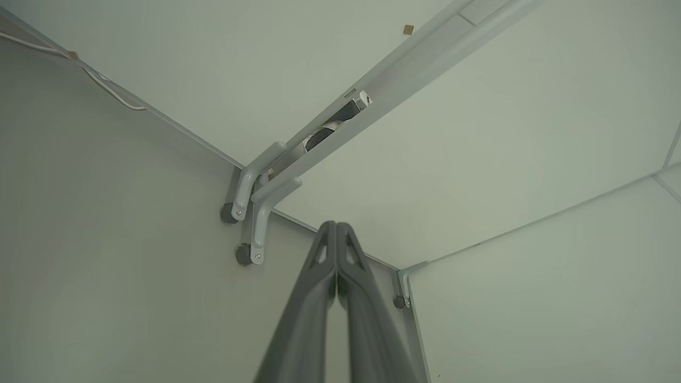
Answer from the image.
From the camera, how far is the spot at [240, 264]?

Roughly 697 millimeters

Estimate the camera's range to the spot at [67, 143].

Roughly 515 millimeters

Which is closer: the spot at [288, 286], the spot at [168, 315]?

The spot at [168, 315]

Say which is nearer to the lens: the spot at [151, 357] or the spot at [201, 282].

The spot at [151, 357]

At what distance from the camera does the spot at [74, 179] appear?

Roughly 496 millimeters

